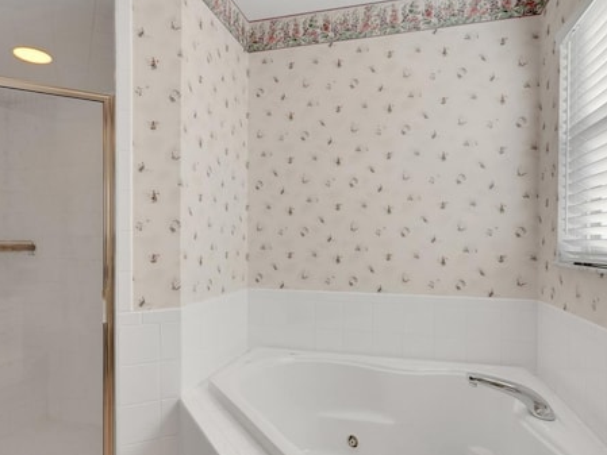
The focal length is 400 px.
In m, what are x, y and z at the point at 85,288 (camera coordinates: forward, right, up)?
(1.79, -1.00, -0.28)

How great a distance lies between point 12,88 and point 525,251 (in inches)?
89.2

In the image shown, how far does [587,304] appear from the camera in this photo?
1387 mm

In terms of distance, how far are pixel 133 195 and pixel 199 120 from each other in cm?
46

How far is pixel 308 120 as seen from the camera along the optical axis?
2157 millimetres

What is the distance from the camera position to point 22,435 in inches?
70.9

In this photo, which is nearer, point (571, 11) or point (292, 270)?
point (571, 11)

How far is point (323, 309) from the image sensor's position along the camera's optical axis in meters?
2.11

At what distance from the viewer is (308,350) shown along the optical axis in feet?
6.94

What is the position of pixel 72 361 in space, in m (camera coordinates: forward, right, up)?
(1.81, -1.09, -0.63)

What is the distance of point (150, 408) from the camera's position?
1.52 meters

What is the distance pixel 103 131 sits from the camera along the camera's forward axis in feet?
5.15

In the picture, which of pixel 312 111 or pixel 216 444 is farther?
pixel 312 111

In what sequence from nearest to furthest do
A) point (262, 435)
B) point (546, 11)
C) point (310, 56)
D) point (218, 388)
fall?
point (262, 435), point (218, 388), point (546, 11), point (310, 56)

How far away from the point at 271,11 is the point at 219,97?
586mm

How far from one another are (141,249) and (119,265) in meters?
0.10

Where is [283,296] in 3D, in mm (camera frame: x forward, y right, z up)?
(2171, -113, -382)

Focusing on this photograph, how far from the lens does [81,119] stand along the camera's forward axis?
163 centimetres

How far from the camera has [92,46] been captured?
6.34ft

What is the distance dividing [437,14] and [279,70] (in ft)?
2.73

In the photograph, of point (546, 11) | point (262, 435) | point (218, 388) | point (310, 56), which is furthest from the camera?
point (310, 56)

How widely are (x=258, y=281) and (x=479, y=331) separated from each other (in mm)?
1153

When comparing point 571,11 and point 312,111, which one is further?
point 312,111
